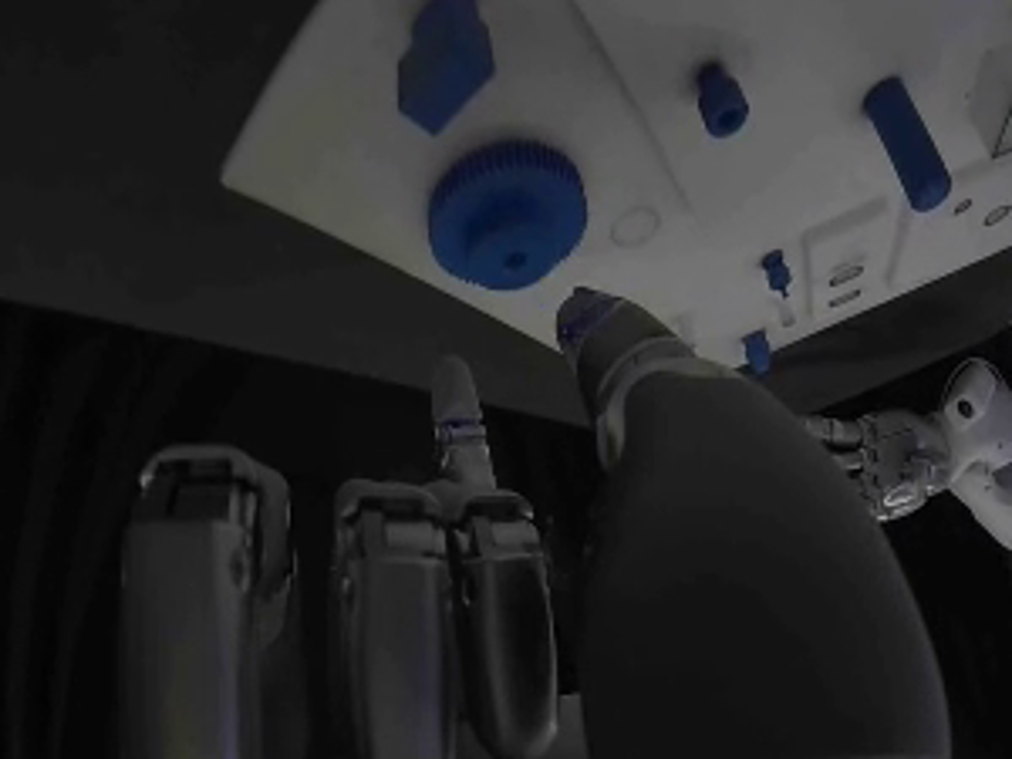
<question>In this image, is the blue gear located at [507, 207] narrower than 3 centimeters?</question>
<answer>No.</answer>
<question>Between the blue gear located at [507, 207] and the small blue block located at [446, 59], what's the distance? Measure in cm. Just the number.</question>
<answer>6.7</answer>
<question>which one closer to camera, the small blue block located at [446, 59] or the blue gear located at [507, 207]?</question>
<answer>small blue block</answer>
